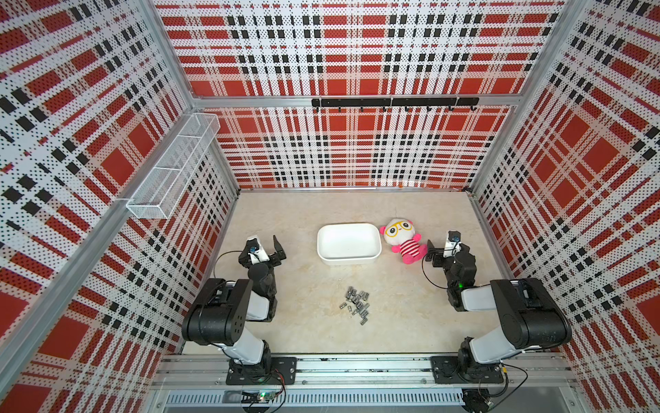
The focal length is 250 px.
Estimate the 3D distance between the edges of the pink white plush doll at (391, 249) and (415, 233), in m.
0.115
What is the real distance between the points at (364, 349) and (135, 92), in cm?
98.9
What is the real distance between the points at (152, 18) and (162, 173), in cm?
43.7
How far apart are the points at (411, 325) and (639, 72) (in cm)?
86.6
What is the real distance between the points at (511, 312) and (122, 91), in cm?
103.0
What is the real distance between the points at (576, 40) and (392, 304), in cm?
97.7
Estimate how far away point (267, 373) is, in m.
0.675
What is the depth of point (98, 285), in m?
0.578
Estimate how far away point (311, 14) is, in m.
0.732
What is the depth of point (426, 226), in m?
1.100
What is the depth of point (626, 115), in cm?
60.0
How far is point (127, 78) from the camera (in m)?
0.662
